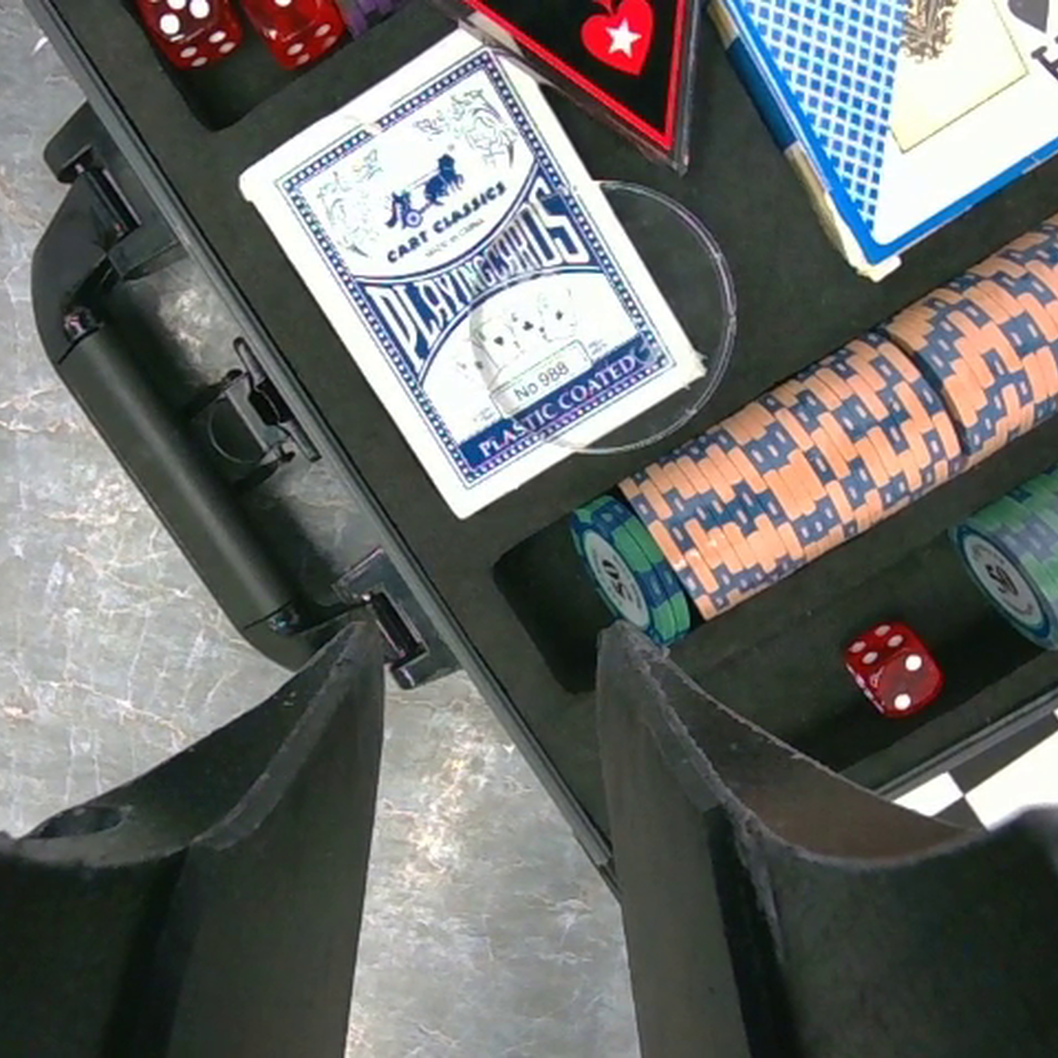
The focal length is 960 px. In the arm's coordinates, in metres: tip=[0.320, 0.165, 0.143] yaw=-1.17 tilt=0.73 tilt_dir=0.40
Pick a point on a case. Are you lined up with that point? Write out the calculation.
Case: pixel (474, 596)
Spot straight below the gripper: (491, 552)
Gap right in the image ≈ -0.004 m
Gap up in the image ≈ -0.010 m
Image right, in the arm's axes = (cos(yaw), sin(yaw)) = (cos(-1.17), sin(-1.17)) = (0.390, -0.921)
Image up, in the arm's axes = (-sin(yaw), cos(yaw)) = (0.921, 0.390)
Move = gap right · image right + gap up · image up = -0.004 · (0.390, -0.921) + (-0.010) · (0.921, 0.390) = (-0.011, 0.000) m
Target = tip + move = (0.320, 0.165) + (-0.011, 0.000) = (0.309, 0.165) m
Length of the move = √((-0.011)² + 0.000²) = 0.011 m
Lined up (within 0.02 m)? 0.011 < 0.02, so yes
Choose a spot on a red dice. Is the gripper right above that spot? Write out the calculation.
Red dice: pixel (300, 45)
Spot straight below the gripper: (491, 552)
Gap right in the image ≈ -0.044 m
Gap up in the image ≈ 0.117 m
Image right, in the arm's axes = (cos(yaw), sin(yaw)) = (cos(-1.17), sin(-1.17)) = (0.390, -0.921)
Image up, in the arm's axes = (-sin(yaw), cos(yaw)) = (0.921, 0.390)
Move = gap right · image right + gap up · image up = -0.044 · (0.390, -0.921) + 0.117 · (0.921, 0.390) = (0.091, 0.086) m
Target = tip + move = (0.320, 0.165) + (0.091, 0.086) = (0.411, 0.251) m
Length of the move = √(0.091² + 0.086²) = 0.125 m
Lined up (within 0.02 m)? 0.125 ≥ 0.02, so no
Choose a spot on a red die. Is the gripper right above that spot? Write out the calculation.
Red die: pixel (891, 662)
Spot straight below the gripper: (491, 552)
Gap right in the image ≈ 0.102 m
Gap up in the image ≈ -0.029 m
Image right, in the arm's axes = (cos(yaw), sin(yaw)) = (cos(-1.17), sin(-1.17)) = (0.390, -0.921)
Image up, in the arm's axes = (-sin(yaw), cos(yaw)) = (0.921, 0.390)
Move = gap right · image right + gap up · image up = 0.102 · (0.390, -0.921) + (-0.029) · (0.921, 0.390) = (0.013, -0.105) m
Target = tip + move = (0.320, 0.165) + (0.013, -0.105) = (0.333, 0.060) m
Length of the move = √(0.013² + (-0.105)²) = 0.106 m
Lined up (within 0.02 m)? 0.106 ≥ 0.02, so no
